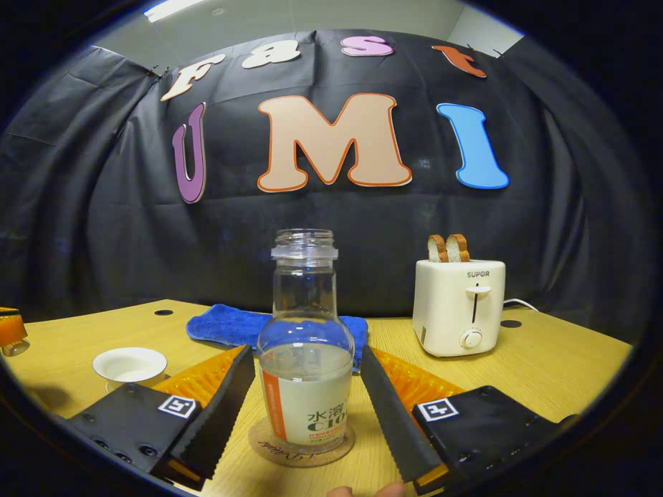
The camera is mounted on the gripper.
The picture puts the white toaster located at (459,307) at a depth of 327 millimetres.
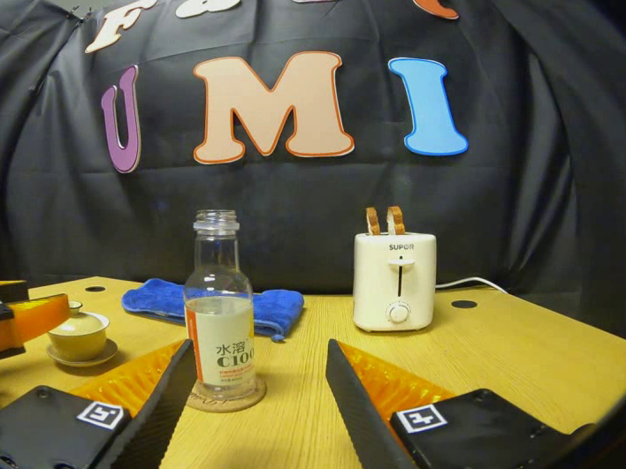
The picture puts pixel (151,405) at a depth of 62 millimetres.
